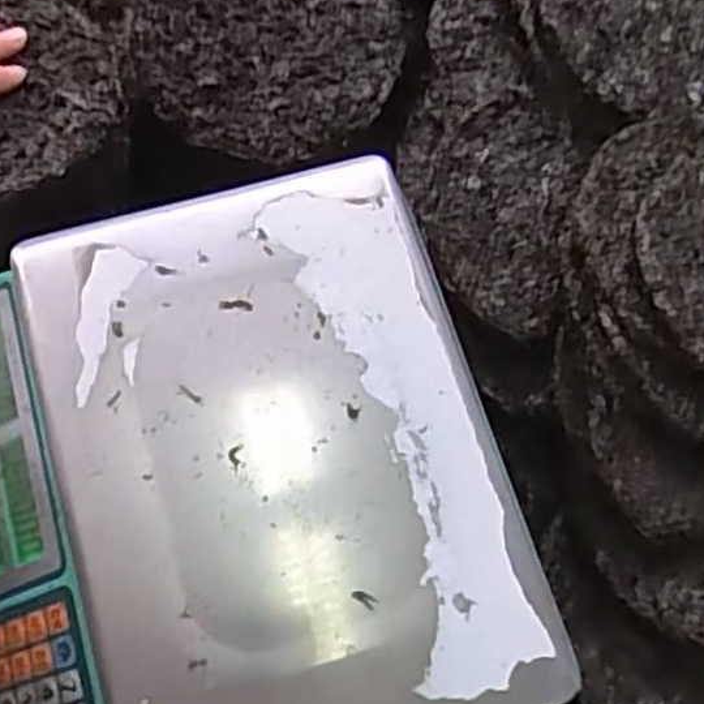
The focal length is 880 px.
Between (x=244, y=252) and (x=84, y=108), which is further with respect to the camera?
(x=84, y=108)

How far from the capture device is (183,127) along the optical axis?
0.612 meters

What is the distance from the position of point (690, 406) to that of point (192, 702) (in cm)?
36.5

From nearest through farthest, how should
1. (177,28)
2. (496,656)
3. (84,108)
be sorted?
(496,656) < (84,108) < (177,28)

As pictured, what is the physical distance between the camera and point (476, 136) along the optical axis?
0.658 m

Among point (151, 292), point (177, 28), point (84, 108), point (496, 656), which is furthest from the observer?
point (177, 28)

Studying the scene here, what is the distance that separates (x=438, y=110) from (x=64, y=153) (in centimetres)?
28.2

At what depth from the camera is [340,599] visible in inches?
17.94

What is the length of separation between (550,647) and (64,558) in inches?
10.36

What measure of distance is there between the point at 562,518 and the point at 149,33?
45.3 centimetres

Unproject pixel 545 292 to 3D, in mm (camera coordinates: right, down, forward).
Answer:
(141, -43, 650)

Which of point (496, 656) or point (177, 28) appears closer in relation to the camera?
point (496, 656)

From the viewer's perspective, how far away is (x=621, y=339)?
588 mm

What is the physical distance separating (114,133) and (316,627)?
13.30 inches

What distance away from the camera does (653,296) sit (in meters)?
0.580

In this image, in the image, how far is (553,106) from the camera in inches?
26.47

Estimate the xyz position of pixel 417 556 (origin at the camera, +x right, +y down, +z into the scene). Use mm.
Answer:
(34, 107, 464)

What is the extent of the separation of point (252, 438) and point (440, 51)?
0.372 metres

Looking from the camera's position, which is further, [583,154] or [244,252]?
[583,154]

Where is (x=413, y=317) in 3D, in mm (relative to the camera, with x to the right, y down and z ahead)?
(35, -20, 505)

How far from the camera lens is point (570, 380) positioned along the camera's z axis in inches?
24.53

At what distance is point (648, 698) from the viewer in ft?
2.000

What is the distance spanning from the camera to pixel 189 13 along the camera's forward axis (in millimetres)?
627
